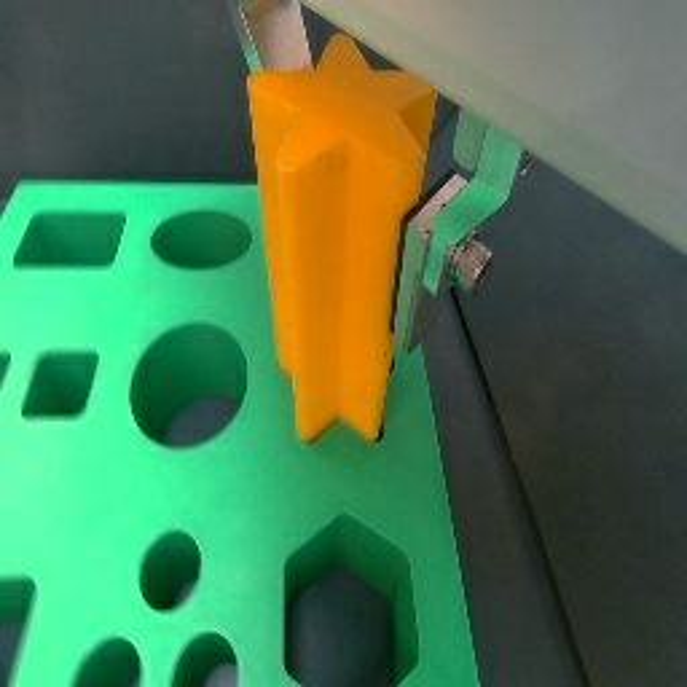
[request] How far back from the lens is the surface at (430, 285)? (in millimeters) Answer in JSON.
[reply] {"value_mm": 115}
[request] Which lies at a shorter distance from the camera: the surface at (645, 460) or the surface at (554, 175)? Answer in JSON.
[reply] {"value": "surface at (645, 460)"}
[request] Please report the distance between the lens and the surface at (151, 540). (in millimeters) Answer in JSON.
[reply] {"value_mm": 145}
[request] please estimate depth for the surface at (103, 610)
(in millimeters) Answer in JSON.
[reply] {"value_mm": 133}
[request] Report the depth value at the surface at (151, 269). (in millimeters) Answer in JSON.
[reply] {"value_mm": 209}
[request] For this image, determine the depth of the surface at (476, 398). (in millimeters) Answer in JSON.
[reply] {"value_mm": 261}
